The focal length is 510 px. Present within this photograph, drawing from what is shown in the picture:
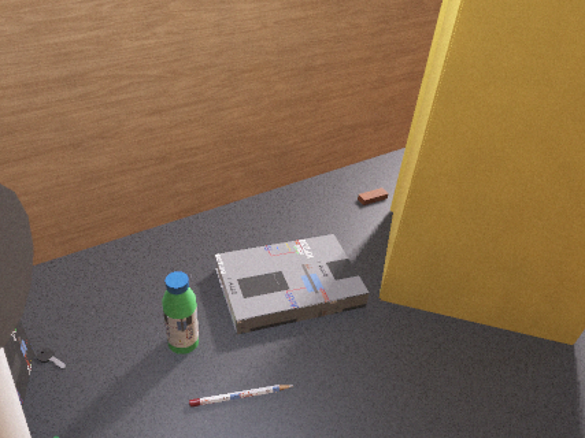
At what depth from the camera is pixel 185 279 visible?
0.66m

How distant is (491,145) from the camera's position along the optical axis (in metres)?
0.64

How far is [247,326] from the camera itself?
75.9 cm

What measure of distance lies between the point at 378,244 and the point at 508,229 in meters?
0.28

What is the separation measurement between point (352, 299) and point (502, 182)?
0.28 metres

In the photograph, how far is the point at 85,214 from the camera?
3.989ft

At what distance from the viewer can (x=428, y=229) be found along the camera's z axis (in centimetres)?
73.4

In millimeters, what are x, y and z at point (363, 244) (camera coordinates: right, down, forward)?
(131, 48, 947)

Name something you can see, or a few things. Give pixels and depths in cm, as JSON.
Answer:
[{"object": "pencil", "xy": [237, 394], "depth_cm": 67.4}, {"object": "bottle", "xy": [180, 314], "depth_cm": 67.4}, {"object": "book", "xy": [288, 282], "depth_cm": 81.1}]

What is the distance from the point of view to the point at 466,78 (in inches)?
23.49

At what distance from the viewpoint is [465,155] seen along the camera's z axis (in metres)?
0.65

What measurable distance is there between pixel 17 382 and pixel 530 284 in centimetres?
71.2

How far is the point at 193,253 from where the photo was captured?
0.89 meters

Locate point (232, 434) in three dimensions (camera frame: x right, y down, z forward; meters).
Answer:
(-0.077, 0.275, 0.640)
